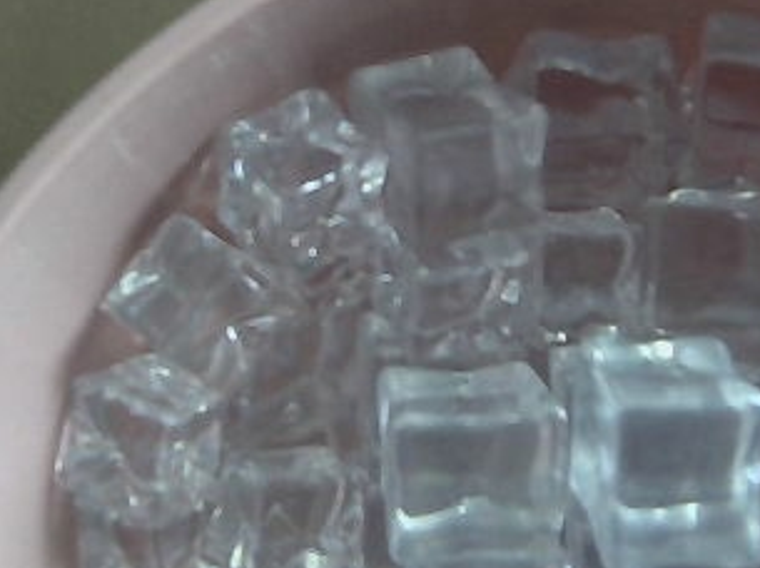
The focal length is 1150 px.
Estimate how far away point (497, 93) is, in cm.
17.3
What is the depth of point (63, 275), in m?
0.150
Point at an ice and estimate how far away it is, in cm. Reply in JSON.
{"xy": [669, 424], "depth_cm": 15.9}
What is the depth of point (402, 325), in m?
0.172
